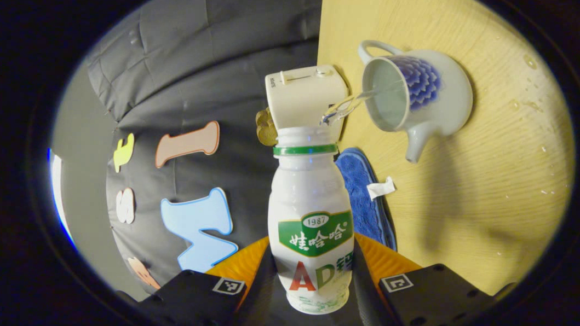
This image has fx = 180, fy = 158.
In this image, the depth of pixel column 306, row 103 is roughly 30.5 centimeters.
The camera sees pixel column 325, row 171 at a depth of 8.8 centimeters.
Of pixel column 412, row 263 and pixel column 451, row 146, the one sitting further away is pixel column 451, row 146.
Straight-line distance, pixel column 412, row 263 to pixel column 325, row 171: 8.4 centimeters.
Pixel column 274, row 90 is at a depth of 29.3 centimeters.
